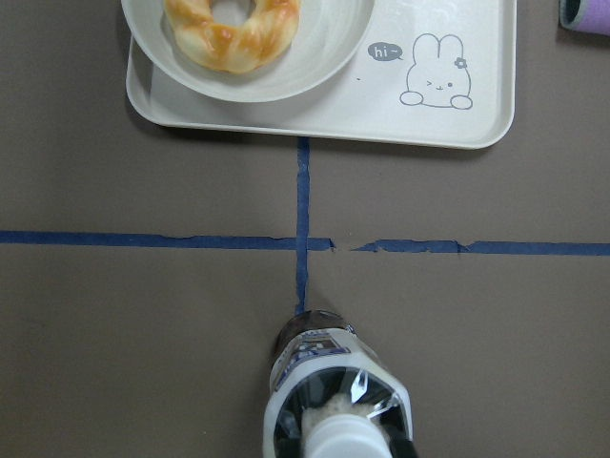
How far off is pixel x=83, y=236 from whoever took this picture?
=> Around 350 millimeters.
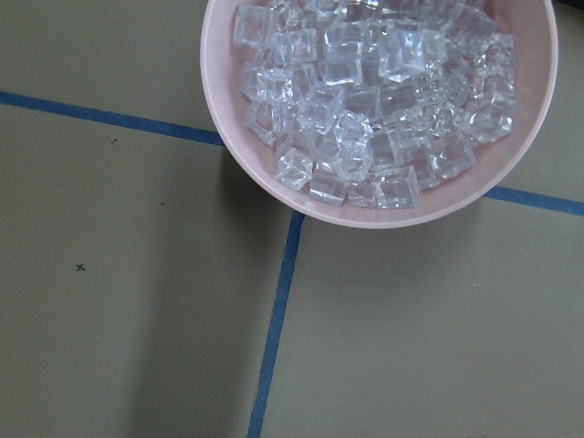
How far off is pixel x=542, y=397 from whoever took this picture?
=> Around 337 millimeters.
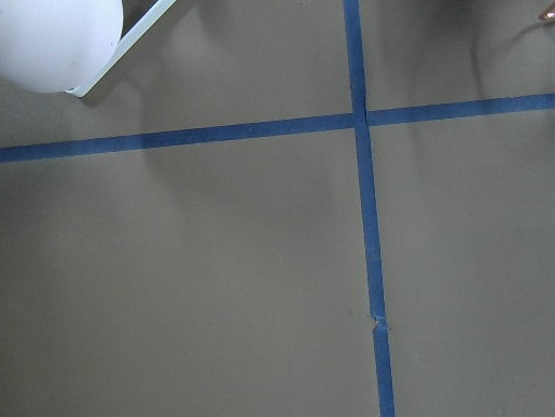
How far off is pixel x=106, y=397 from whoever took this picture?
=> Around 346 millimeters.
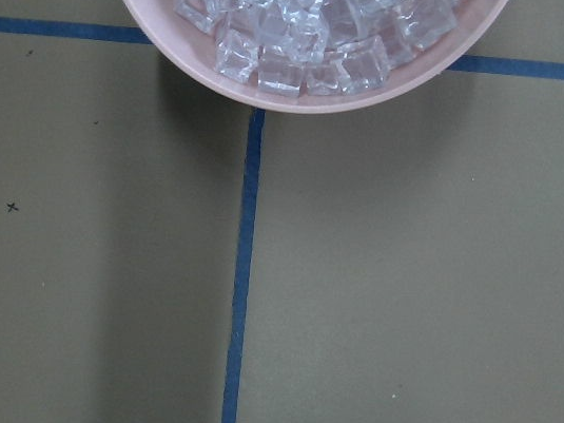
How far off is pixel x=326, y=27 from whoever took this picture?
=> Around 264 millimeters.
